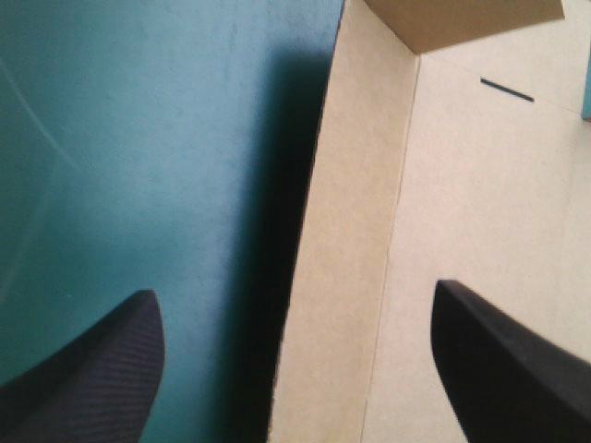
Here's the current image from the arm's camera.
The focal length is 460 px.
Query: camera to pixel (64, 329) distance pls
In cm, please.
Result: approx. 22.3 centimetres
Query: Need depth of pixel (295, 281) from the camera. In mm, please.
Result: approx. 224 millimetres
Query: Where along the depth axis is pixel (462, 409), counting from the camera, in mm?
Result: approx. 103 millimetres
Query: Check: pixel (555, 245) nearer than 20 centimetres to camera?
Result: no
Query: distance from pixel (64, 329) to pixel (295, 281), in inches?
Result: approx. 4.5 inches
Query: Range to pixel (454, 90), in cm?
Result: approx. 33.4 centimetres
